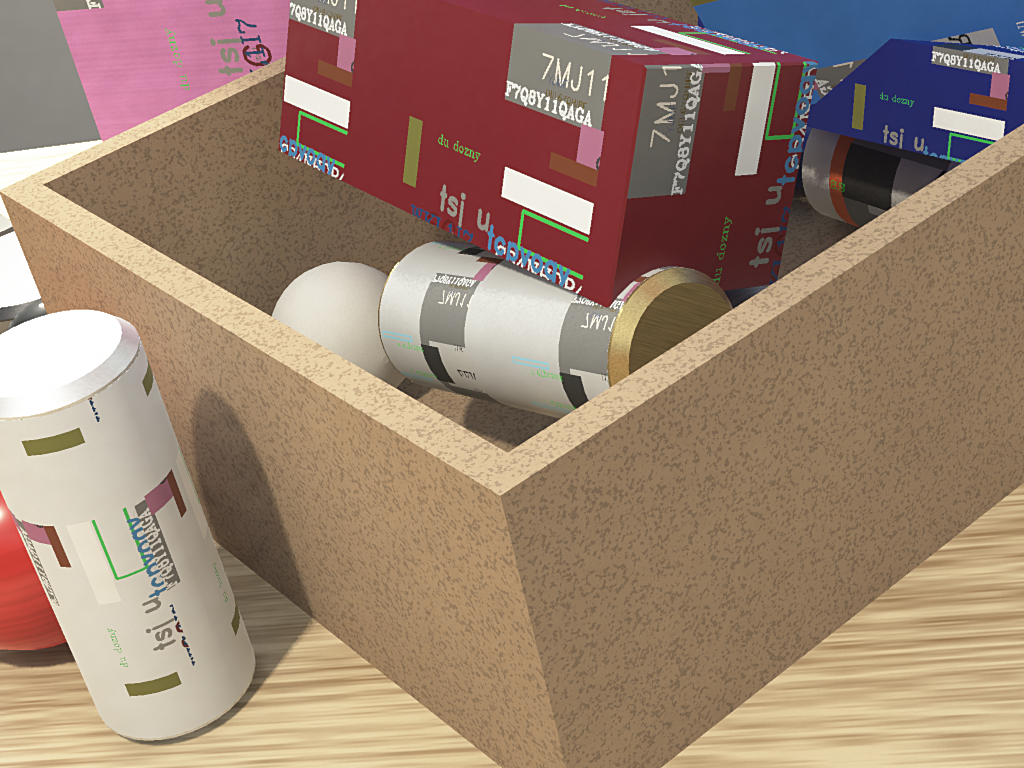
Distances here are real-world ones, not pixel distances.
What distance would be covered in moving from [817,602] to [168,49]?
1.522 feet

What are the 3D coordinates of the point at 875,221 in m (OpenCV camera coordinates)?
(0.105, -0.047, 0.495)

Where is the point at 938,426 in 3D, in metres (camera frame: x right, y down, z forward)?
(0.131, 0.013, 0.531)

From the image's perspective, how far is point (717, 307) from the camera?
52.3cm

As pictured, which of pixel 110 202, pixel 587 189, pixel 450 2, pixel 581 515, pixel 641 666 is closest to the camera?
pixel 581 515

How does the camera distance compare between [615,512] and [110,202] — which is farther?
[110,202]

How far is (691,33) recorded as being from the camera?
1.813 feet

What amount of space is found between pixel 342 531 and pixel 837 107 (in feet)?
0.810

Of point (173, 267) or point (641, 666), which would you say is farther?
point (173, 267)

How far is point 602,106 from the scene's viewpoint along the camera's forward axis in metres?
0.501

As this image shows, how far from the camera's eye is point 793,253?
0.719 metres

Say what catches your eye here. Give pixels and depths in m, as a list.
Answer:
- box (556,131): 0.518 m

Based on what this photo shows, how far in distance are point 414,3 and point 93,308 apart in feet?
0.524

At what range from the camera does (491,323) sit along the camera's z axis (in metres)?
0.551

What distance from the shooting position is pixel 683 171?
20.07 inches

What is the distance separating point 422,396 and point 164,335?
14.3cm

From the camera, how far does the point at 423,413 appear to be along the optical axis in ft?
1.499

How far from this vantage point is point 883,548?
53.4 cm
